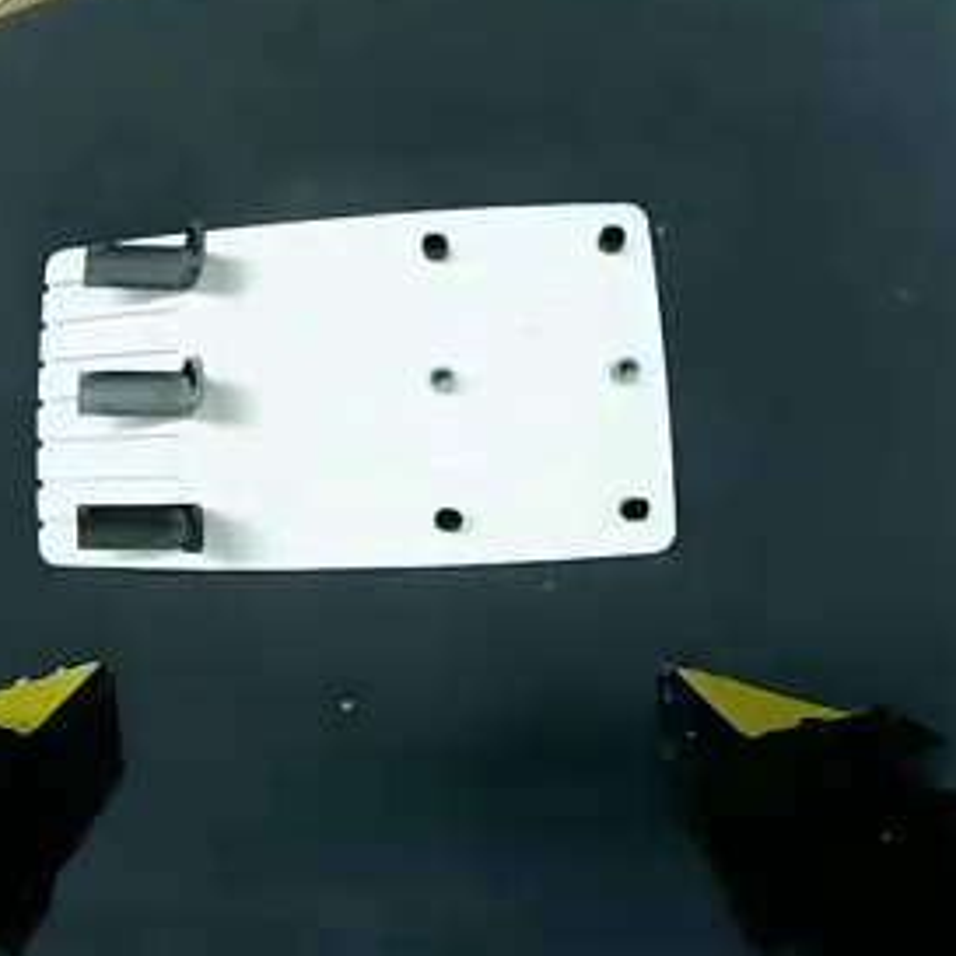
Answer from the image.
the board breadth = 16.0 centimetres
